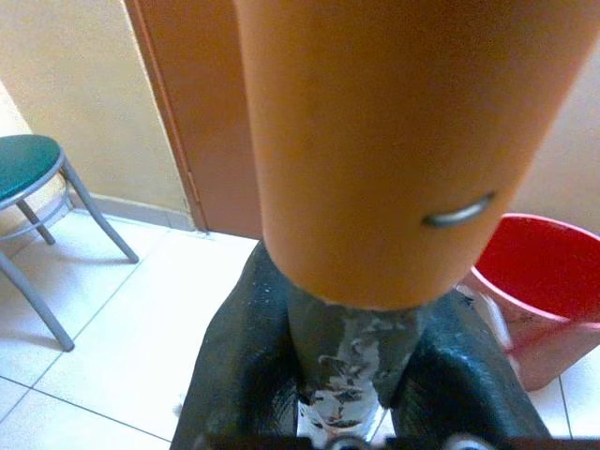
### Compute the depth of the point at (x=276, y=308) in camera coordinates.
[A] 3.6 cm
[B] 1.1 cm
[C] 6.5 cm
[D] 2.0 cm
C

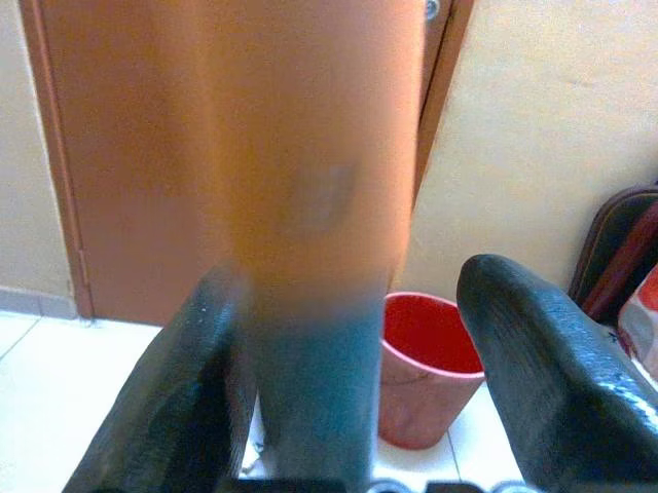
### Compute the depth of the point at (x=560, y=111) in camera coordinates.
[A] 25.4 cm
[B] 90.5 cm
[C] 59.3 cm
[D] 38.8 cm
B

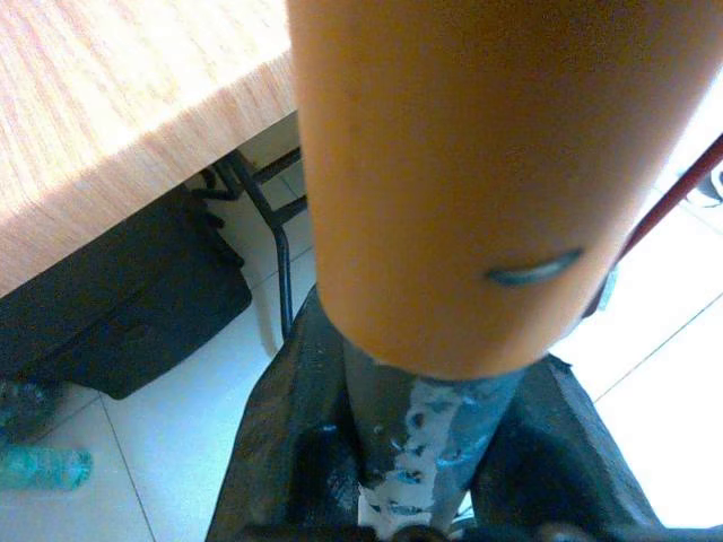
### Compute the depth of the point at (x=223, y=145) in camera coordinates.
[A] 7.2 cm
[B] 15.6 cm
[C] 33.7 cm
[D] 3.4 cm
B

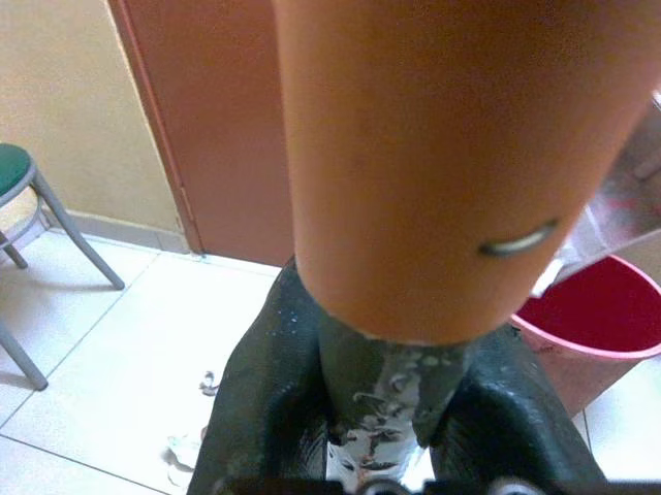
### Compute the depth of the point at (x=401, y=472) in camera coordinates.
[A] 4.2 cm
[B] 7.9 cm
B

